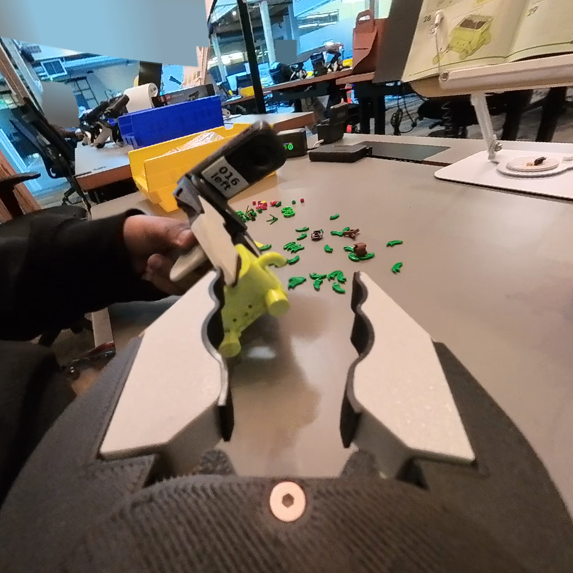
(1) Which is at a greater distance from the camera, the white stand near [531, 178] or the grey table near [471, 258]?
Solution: I think the white stand.
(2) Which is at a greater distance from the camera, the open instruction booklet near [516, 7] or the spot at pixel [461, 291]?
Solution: I think the open instruction booklet near [516, 7].
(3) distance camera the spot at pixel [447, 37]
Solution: It's 40.4cm away.
